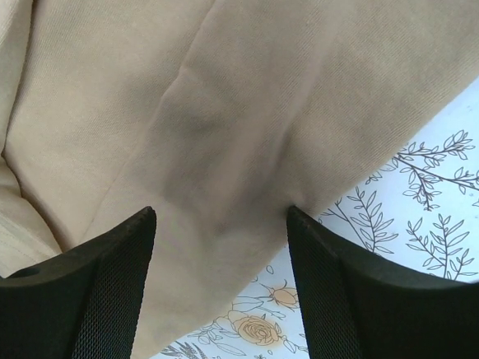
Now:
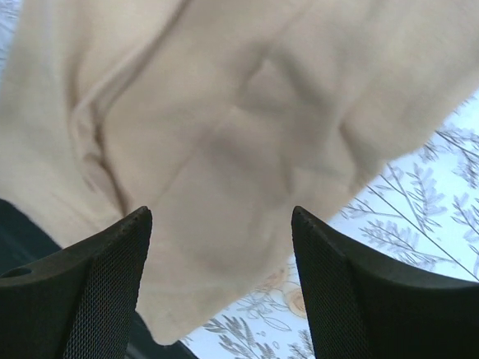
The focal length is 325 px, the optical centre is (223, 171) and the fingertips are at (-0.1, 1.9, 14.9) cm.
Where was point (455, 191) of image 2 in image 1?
[408, 216]
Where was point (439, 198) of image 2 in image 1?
[390, 223]
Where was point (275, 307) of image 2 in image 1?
[225, 334]
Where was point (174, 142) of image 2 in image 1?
[91, 170]
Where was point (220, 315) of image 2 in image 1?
[174, 342]
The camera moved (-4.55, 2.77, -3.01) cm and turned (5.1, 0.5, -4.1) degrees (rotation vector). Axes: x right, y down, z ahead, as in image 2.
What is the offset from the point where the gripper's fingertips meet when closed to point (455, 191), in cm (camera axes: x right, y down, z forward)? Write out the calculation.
Same point in image 1: (408, 216)
Lens distortion: small
Without the rotation = (408, 216) rotated by (-5.1, -0.5, 4.1) degrees = (403, 259)
Parallax in y = 259 - 191 = 68 px
Pixels from centre = 259 - 171 = 88 px
Depth = (focal length * move down - pixels from centre * move ahead) / parallax = (325 * 2.77 - 88 * (-3.01)) / 68 = (900.25 - (-264.88)) / 68 = 1165.13 / 68 = 17.1 cm
Right of the camera ≈ 12.4 cm
Down from the camera ≈ 1.1 cm
From the fingertips = (right, down, depth) - fingertips = (12.4, 1.1, 17.1) - (-0.1, 1.9, 14.9) = (12.5, -0.8, 2.2) cm
Is that point where the fingertips would close? no
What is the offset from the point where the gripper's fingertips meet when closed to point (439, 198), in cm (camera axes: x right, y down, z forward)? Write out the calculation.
Same point in image 1: (390, 223)
Lens distortion: small
Without the rotation = (390, 223) rotated by (-5.1, -0.5, 4.1) degrees = (384, 265)
Parallax in y = 265 - 198 = 67 px
Pixels from centre = 265 - 171 = 94 px
Depth = (focal length * move down - pixels from centre * move ahead) / parallax = (325 * 2.77 - 94 * (-3.01)) / 67 = (900.25 - (-282.94)) / 67 = 1183.19 / 67 = 17.7 cm
Right of the camera ≈ 12.0 cm
Down from the camera ≈ 1.4 cm
From the fingertips = (right, down, depth) - fingertips = (12.0, 1.4, 17.7) - (-0.1, 1.9, 14.9) = (12.1, -0.5, 2.8) cm
Is that point where the fingertips would close? no
